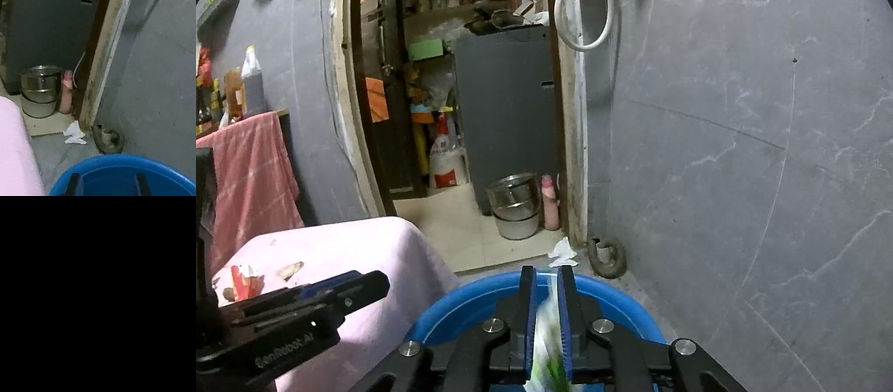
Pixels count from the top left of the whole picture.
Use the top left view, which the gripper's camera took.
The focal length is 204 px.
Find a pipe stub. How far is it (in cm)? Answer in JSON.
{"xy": [110, 139], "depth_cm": 98.4}
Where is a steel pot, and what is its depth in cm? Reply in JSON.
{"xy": [40, 85], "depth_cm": 91.5}
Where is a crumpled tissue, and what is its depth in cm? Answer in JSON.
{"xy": [73, 133], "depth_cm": 99.2}
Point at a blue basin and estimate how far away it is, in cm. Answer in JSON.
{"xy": [125, 169], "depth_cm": 34.8}
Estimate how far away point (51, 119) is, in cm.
103.7
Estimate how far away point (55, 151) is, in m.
0.885
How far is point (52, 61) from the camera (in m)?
1.095
